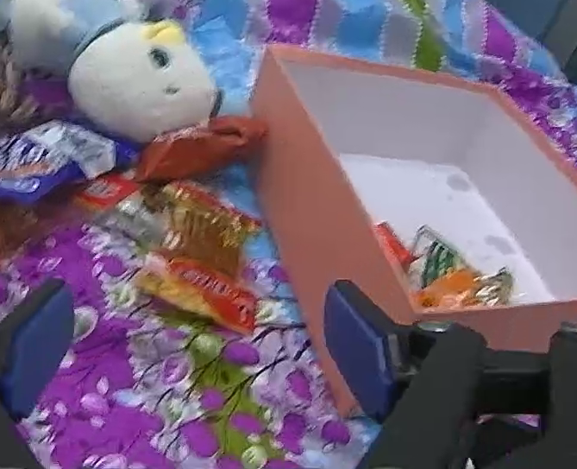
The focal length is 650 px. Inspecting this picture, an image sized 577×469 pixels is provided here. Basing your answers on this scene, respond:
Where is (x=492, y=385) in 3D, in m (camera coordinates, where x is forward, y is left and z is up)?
(0.100, -0.033, -0.025)

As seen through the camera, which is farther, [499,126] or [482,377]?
[499,126]

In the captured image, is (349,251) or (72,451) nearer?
(72,451)

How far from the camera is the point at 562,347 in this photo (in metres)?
0.099

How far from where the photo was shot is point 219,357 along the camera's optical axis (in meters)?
0.437

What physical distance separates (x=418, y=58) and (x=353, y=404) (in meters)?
0.684

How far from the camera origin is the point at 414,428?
0.078 metres

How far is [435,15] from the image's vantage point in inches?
39.51

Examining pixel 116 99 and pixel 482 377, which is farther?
pixel 116 99

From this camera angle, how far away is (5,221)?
45.2 cm

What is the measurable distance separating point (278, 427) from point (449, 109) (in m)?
0.461

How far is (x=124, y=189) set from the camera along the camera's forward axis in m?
0.529

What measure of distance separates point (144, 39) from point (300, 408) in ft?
1.128

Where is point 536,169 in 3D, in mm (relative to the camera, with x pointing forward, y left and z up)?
(683, -278, 64)

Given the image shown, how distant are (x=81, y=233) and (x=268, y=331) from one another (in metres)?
0.165

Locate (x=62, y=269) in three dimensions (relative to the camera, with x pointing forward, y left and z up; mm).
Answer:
(449, 163, -28)

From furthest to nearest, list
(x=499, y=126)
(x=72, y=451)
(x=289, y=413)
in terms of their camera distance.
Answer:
(x=499, y=126), (x=289, y=413), (x=72, y=451)

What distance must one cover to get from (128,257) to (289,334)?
137 millimetres

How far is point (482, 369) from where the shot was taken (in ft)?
0.324

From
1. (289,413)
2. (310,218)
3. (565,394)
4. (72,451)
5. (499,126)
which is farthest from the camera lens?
(499,126)

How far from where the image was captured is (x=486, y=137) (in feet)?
2.481

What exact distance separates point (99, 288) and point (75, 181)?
0.383 feet

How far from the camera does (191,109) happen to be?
565mm
